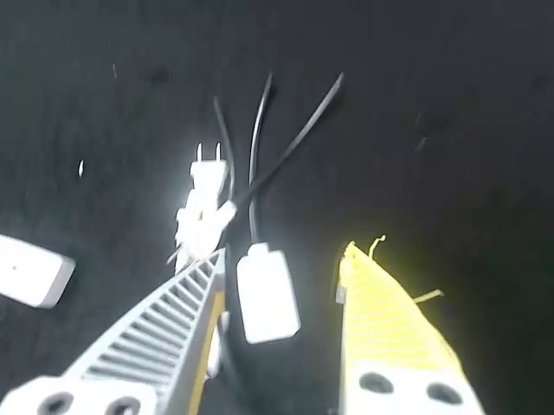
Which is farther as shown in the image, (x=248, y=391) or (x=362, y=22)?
(x=362, y=22)

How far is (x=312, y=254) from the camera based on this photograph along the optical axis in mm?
262

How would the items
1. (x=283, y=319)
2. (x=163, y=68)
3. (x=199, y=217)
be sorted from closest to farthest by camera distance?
(x=283, y=319)
(x=199, y=217)
(x=163, y=68)

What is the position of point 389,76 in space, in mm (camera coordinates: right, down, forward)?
(96, -100, 312)

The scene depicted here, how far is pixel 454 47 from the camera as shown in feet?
1.055

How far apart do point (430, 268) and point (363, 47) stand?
185 mm

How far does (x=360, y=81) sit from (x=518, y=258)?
0.552ft

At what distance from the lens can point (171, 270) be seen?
0.262 meters

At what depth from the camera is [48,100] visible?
31.1 cm

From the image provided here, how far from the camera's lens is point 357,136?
11.56 inches

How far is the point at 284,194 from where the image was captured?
10.92 inches

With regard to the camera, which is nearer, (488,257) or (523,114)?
(488,257)

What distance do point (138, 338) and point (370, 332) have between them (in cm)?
5.4

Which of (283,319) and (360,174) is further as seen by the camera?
(360,174)

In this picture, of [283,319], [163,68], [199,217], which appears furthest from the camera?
[163,68]

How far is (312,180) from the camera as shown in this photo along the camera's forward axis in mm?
281

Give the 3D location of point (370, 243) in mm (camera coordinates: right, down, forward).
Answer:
(69, 27, 265)

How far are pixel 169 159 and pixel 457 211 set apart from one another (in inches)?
8.15

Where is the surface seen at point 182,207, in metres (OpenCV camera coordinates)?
(-0.060, 0.004, 0.277)

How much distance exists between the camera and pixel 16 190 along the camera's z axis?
285 mm

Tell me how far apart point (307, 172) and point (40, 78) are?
0.752 feet

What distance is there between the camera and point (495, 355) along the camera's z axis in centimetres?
23.8

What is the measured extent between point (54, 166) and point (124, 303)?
117mm
